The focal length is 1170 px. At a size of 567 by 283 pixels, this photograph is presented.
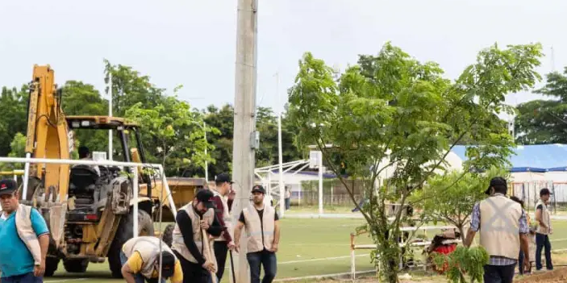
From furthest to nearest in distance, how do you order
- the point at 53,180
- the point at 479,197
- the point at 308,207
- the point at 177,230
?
1. the point at 308,207
2. the point at 53,180
3. the point at 479,197
4. the point at 177,230

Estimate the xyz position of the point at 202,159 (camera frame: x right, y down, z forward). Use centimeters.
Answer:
(-417, 92, 6108)

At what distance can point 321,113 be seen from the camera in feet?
44.6

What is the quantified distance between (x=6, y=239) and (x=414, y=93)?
4.65 metres

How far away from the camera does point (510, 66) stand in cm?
1318

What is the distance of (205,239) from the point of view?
12.8m

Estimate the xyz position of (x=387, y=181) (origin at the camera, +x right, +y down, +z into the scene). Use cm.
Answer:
(122, 46, 1374)

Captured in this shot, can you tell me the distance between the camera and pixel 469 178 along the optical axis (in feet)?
62.9

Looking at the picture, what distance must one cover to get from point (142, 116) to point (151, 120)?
0.81 meters

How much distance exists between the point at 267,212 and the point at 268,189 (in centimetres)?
3280

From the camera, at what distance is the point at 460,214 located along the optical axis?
66.9ft

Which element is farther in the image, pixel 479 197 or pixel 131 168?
pixel 131 168

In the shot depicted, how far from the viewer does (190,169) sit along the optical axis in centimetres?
6898

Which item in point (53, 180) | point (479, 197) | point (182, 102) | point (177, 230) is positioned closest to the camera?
point (177, 230)

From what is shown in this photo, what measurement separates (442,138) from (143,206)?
954 centimetres

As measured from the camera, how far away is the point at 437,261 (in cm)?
1282

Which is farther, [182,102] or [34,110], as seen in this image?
[182,102]

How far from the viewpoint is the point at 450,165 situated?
1581 cm

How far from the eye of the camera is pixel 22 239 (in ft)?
37.6

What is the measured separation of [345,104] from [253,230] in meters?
3.68

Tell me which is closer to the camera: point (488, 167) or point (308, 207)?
point (488, 167)

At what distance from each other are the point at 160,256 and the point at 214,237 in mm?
2192

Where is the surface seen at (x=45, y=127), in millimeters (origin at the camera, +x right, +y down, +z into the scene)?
(-4145, -237, 20775)
